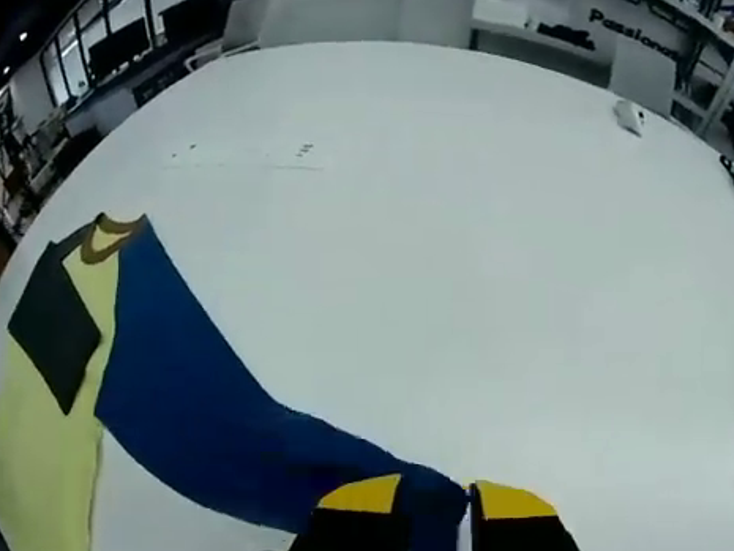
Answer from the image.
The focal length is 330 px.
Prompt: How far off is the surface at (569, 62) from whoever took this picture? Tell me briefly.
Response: The surface at (569, 62) is at a depth of 127.9 cm.

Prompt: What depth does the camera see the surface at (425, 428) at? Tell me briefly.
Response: The surface at (425, 428) sits 17.3 cm from the camera.

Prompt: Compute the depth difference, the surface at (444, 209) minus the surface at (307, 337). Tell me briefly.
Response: Depth-wise, the surface at (444, 209) exceeds the surface at (307, 337) by 6.5 cm.

